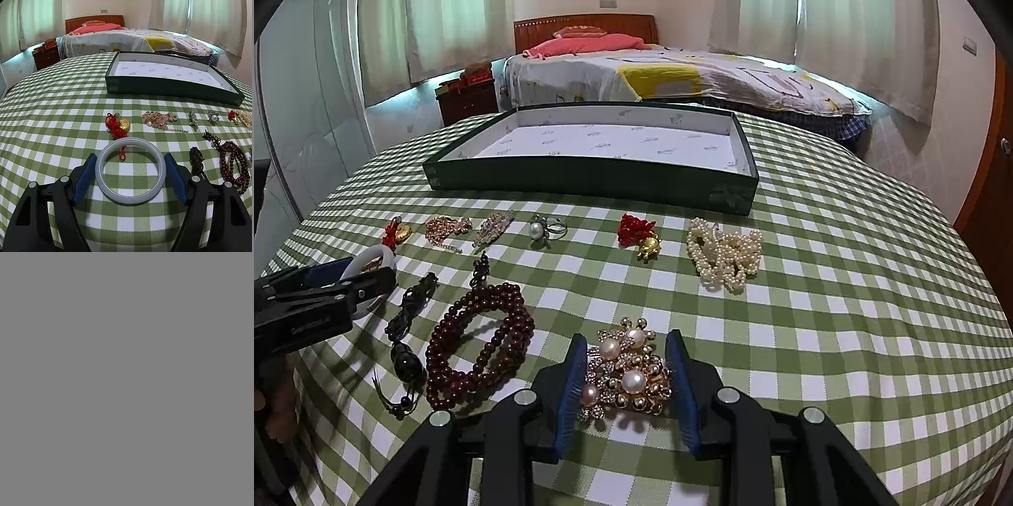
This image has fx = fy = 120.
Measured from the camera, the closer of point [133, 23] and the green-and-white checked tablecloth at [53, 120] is the green-and-white checked tablecloth at [53, 120].
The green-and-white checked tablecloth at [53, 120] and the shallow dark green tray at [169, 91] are 0.206 m apart.
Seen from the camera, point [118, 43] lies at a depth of 0.605 m.
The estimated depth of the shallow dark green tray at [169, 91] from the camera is 0.199 m.
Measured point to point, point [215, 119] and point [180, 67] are 0.255 m apart.
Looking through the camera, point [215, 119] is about 0.155 m away.
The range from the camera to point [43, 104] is 0.198 m.
